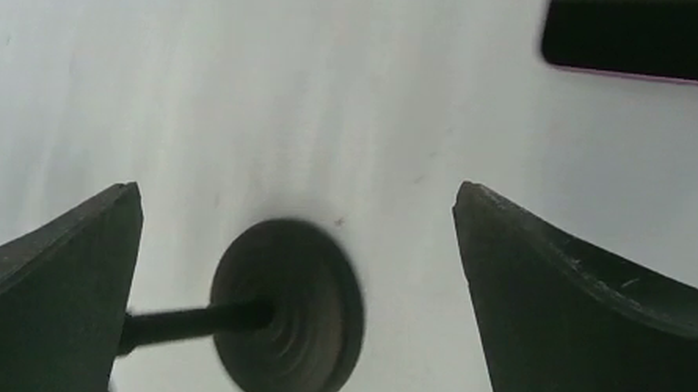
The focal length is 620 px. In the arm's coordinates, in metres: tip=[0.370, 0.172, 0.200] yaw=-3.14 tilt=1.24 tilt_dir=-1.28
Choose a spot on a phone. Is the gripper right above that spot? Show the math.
Phone: pixel (687, 2)
Where the gripper would land: (551, 232)
Offset right in the picture ~ 0.069 m
Offset up in the picture ~ 0.093 m
Picture right, in the arm's axes = (cos(yaw), sin(yaw)) = (cos(-3.14), sin(-3.14)) = (-1.000, -0.002)
Picture up, in the arm's axes = (-sin(yaw), cos(yaw)) = (0.002, -1.000)
Move = offset right * picture right + offset up * picture up = 0.069 * (-1.000, -0.002) + 0.093 * (0.002, -1.000) = (-0.069, -0.093) m
Target = tip + move = (0.370, 0.172) + (-0.069, -0.093) = (0.301, 0.079) m
Distance to move = sqrt((-0.069)**2 + (-0.093)**2) = 0.116 m
Lined up (within 0.02 m)? 0.116 >= 0.02, so no
